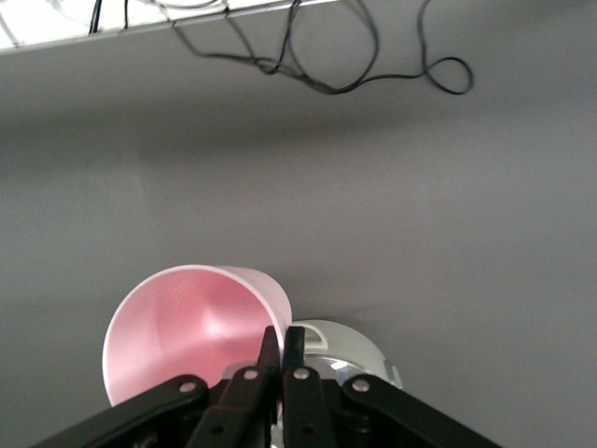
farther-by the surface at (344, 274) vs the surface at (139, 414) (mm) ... 466
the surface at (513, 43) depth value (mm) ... 525
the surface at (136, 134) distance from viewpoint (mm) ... 552
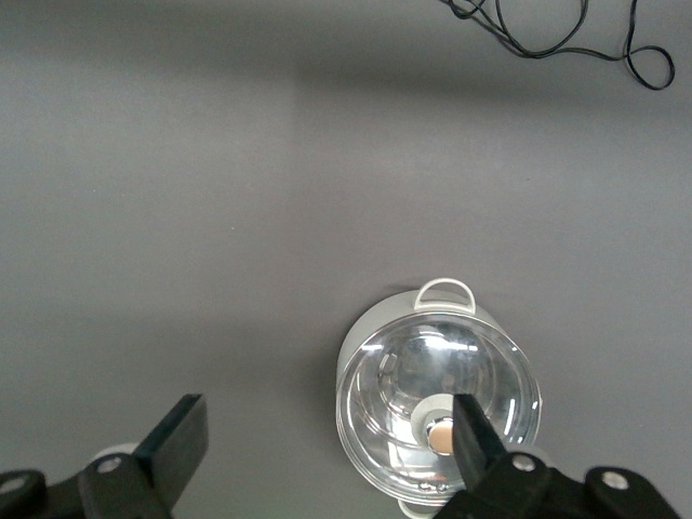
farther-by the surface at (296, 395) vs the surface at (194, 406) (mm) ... 487
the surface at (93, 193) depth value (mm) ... 599
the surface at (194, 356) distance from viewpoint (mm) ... 625
